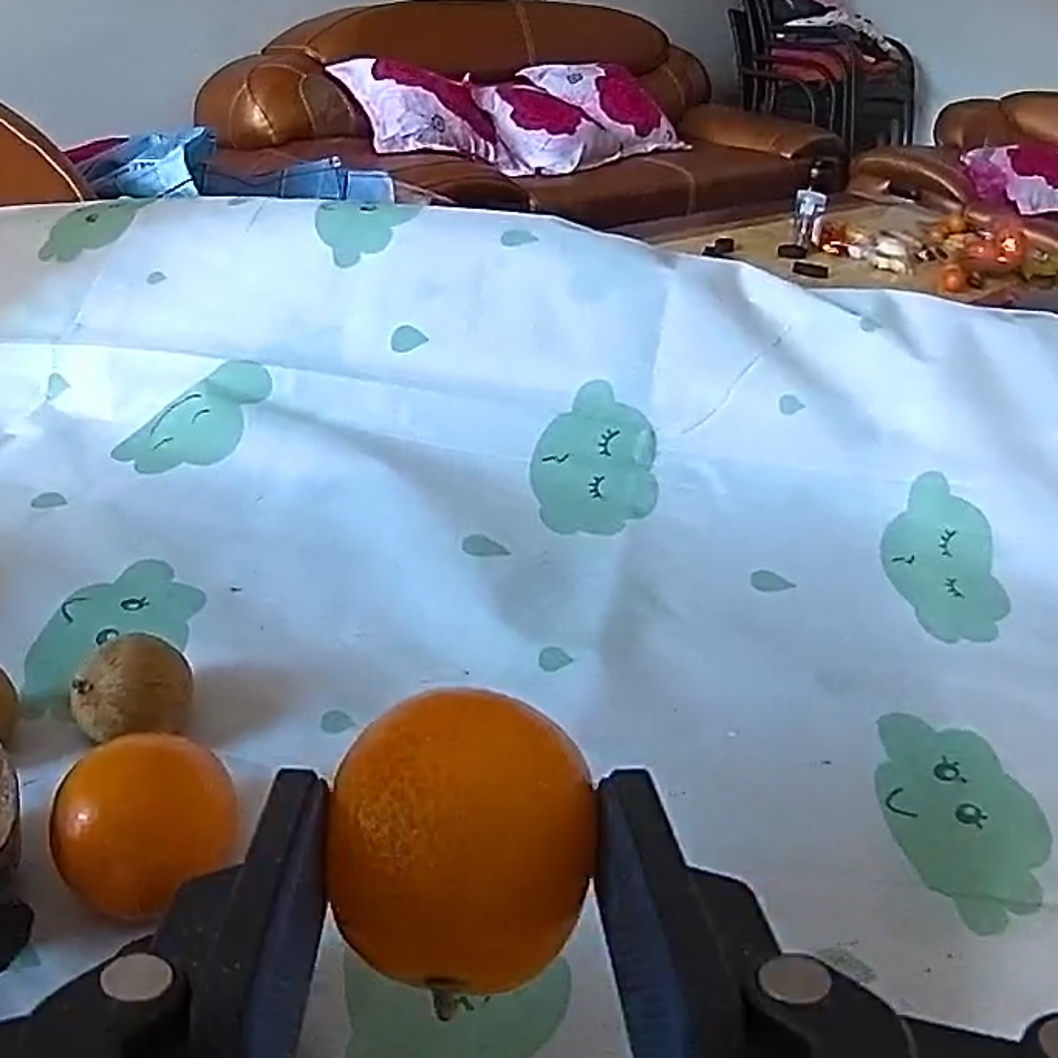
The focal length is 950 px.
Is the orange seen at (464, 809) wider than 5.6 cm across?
no

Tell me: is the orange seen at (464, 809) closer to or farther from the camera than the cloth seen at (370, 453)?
closer

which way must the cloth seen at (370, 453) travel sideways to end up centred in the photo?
right

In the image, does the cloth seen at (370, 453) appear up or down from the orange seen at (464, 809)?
up

